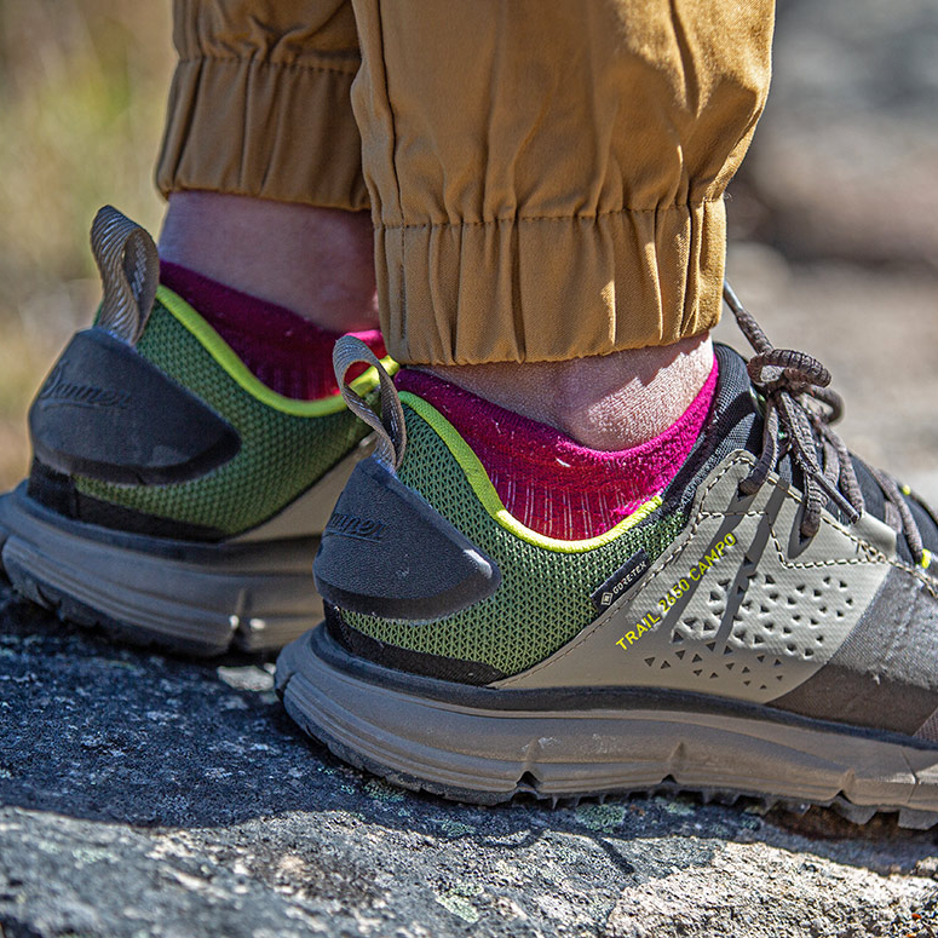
[request] In this image, is the shoe's heel pull loop at [124, 274] narrower than 4.2 centimetres? Answer yes or no.
[reply] yes
[request] Nearer to camera: the shoe's heel pull loop at [124, 274], or the elastic pant cuff at [551, 283]?
[reply] the elastic pant cuff
[request] Along whichever side is longest, how long is the magenta sock cuff at [559, 460]?
[reply] around 8.9 centimetres
[request] How long does the shoe's heel pull loop at [124, 274] measure from end to end?
[reply] around 4.7 centimetres
